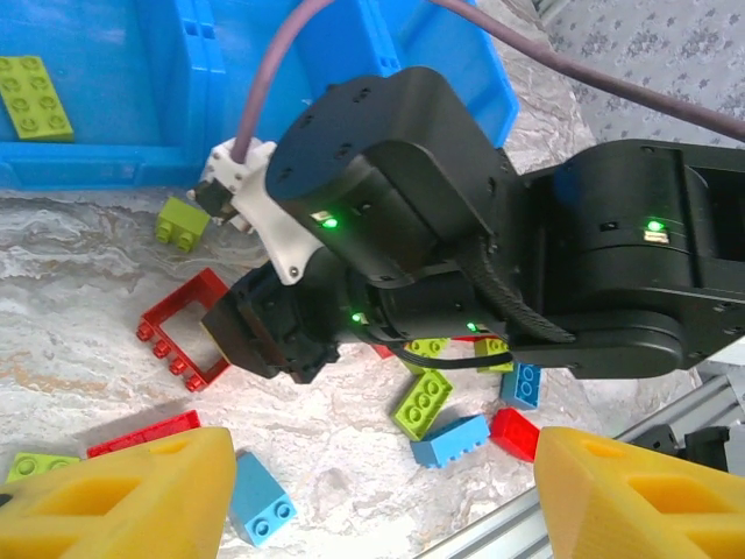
- From the camera's view, would pushing the light blue brick at (467, 433) on its right side make it slide toward the yellow-green brick at (29, 465)?
A) yes
B) no
- A
- If a point cloud filter discards everything nearer than a cutoff distance, which of the yellow-green brick at (29, 465) or the green brick at (414, 416) could survive while the other is cut?
A) the yellow-green brick
B) the green brick
- B
- If the arm must approach the yellow-green brick at (29, 465) from the side without crossing over the green brick at (414, 416) in the image, should it come from the right or left?
A) left
B) right
- A
- From the camera's view, to sweep the light blue brick at (467, 433) away from the gripper, do you sweep to the right?
A) no
B) yes
- B
